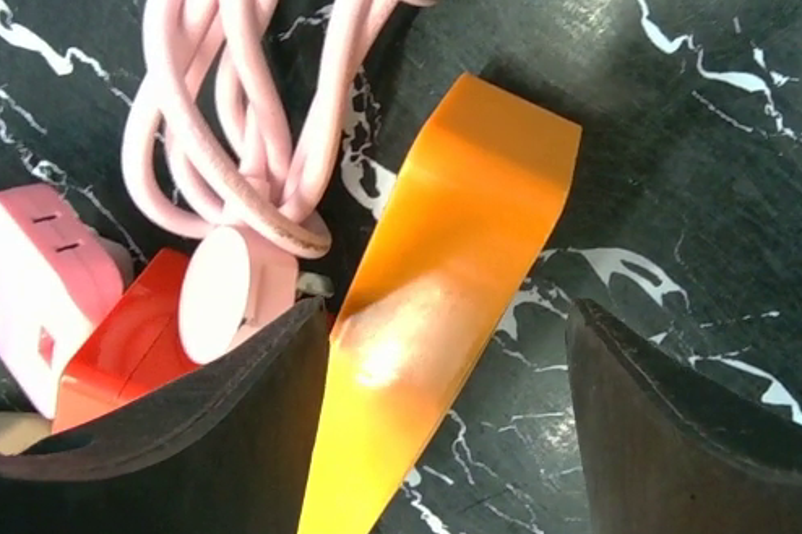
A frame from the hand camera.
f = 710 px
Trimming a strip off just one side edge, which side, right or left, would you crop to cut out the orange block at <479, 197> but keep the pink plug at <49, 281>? Right.
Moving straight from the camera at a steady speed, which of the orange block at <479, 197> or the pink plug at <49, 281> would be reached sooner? The orange block.
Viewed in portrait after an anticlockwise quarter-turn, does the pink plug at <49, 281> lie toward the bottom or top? Bottom.
